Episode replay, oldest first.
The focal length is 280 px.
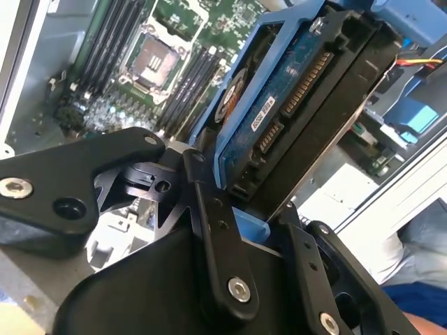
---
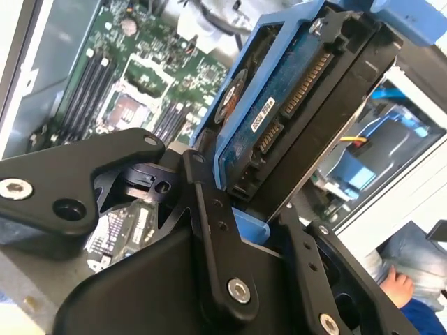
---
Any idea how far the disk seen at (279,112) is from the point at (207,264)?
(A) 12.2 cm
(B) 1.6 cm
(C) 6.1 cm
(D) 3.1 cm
C
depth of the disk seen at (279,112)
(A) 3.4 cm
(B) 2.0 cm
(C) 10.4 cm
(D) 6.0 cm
C
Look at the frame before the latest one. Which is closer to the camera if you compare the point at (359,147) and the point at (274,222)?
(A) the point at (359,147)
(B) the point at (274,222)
B
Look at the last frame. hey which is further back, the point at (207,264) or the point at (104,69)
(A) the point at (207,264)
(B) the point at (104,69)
B
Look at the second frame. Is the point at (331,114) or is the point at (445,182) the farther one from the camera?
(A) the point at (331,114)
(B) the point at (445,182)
B
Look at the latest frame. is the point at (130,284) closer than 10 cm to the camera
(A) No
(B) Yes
B
